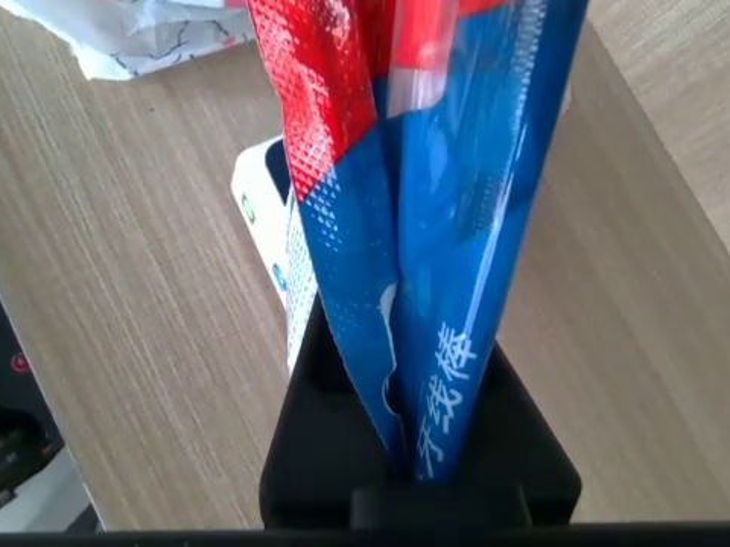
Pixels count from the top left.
(1) How much more distant than pixel (376,423) is pixel (137,126)? (Unit: inches) Number only.
Solution: 9.4
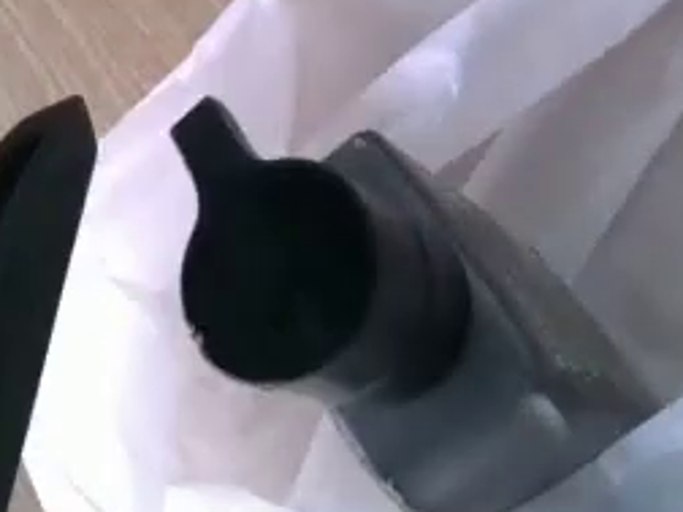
(2) How much more distant than the bottle at (394,321) is pixel (578,142)? (Unit: inches) Number only.
Solution: 4.8
